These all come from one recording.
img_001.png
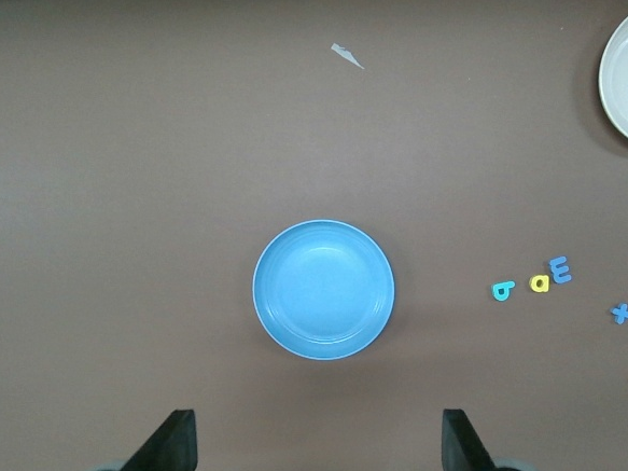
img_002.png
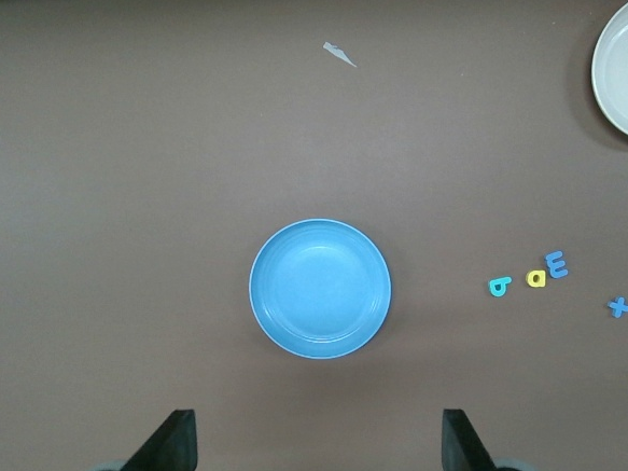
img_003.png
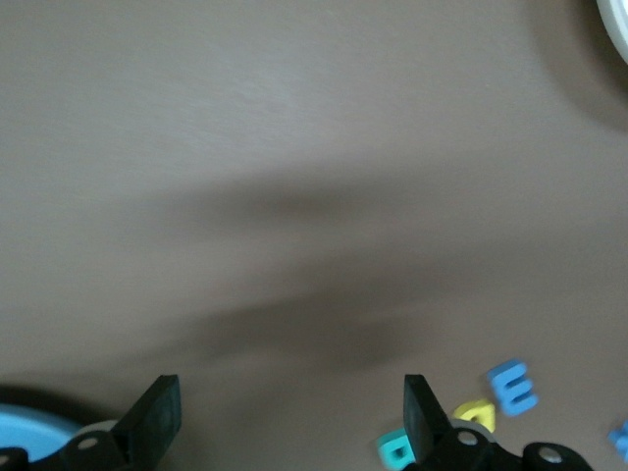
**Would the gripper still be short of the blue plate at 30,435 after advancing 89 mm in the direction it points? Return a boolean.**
False

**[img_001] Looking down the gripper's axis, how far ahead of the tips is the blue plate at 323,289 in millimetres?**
434 mm.

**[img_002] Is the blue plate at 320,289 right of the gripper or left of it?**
Left.

